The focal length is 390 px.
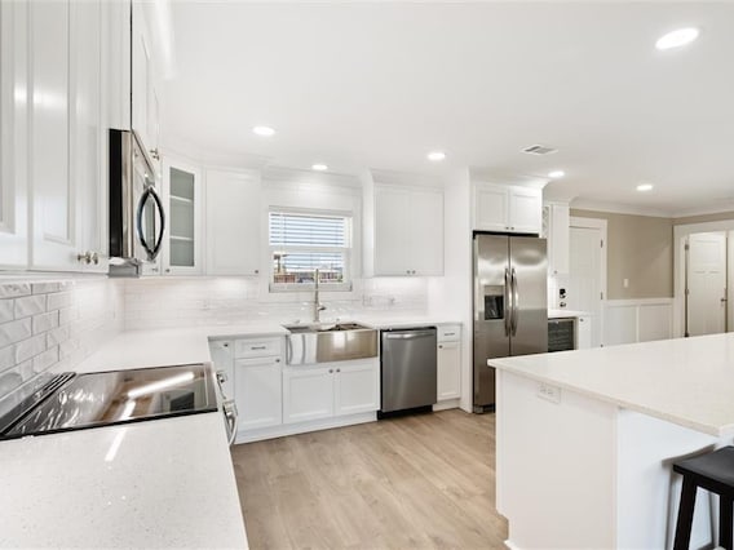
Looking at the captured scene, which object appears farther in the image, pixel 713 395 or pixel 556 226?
pixel 556 226

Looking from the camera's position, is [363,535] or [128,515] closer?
[128,515]

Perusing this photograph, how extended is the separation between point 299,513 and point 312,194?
113 inches

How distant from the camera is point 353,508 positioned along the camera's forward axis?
2.29 m

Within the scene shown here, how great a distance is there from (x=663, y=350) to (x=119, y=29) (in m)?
2.94

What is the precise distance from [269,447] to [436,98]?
285cm

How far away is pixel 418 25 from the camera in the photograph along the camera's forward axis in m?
1.62

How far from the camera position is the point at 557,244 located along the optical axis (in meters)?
4.85

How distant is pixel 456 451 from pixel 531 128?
8.14 ft

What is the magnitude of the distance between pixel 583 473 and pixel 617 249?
5.26 meters

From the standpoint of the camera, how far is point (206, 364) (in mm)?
1930

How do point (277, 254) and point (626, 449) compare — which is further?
point (277, 254)

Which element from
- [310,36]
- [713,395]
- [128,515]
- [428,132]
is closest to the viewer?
[128,515]

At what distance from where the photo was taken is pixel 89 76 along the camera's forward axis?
92cm

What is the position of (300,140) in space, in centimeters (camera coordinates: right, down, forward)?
(-51, -104, 300)

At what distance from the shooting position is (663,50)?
1.79m

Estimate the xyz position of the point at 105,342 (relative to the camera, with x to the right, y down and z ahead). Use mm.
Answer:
(-1739, 450, 2604)

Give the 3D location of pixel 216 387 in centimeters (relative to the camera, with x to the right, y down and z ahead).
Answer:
(-60, 45, 157)

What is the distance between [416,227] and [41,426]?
3.46 m

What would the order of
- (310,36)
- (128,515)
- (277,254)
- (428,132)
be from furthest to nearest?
(277,254)
(428,132)
(310,36)
(128,515)

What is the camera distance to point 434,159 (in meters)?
3.50

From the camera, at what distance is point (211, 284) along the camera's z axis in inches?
144

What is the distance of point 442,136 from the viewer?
9.55ft
